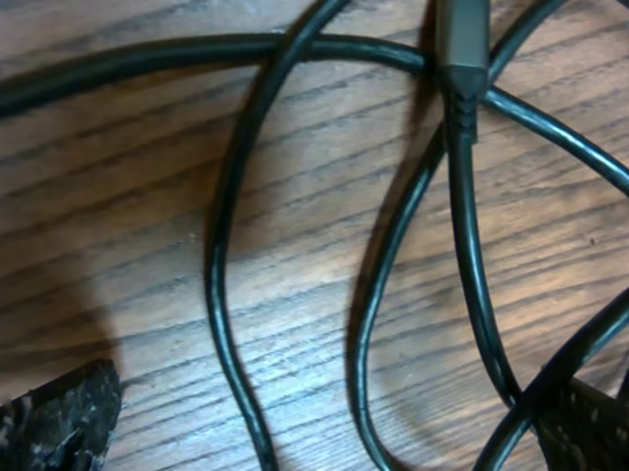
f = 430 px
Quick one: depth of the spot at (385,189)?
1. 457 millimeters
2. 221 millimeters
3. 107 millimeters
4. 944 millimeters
3. 107 millimeters
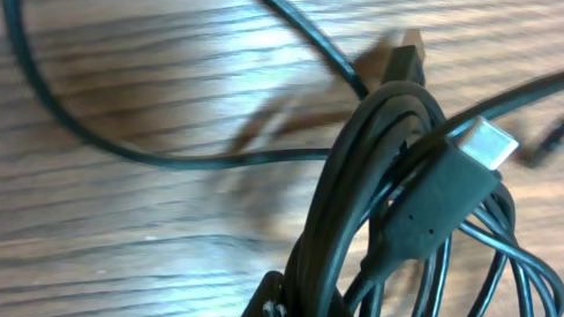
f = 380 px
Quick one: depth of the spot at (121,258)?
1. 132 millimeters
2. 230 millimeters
1. 132 millimeters
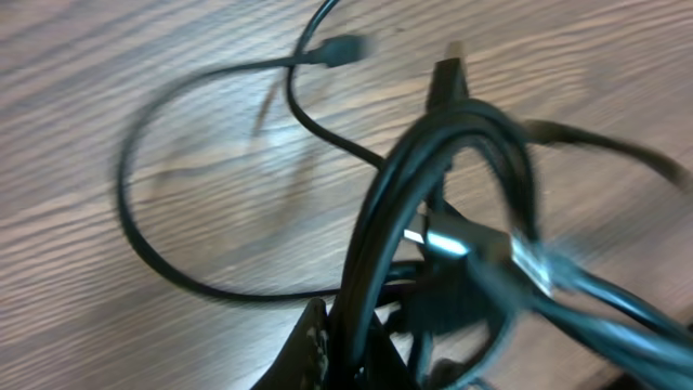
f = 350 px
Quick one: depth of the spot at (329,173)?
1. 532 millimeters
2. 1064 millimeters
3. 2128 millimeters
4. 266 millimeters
4. 266 millimeters
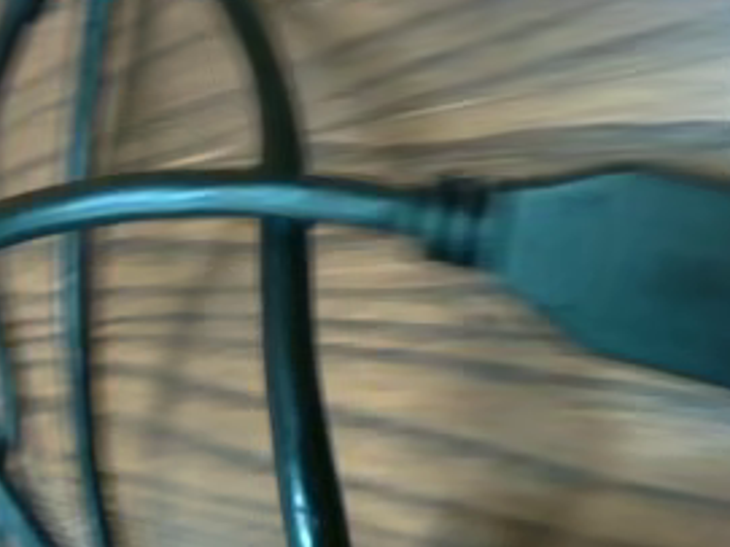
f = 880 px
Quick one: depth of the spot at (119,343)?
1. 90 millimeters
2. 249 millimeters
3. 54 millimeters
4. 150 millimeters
4. 150 millimeters
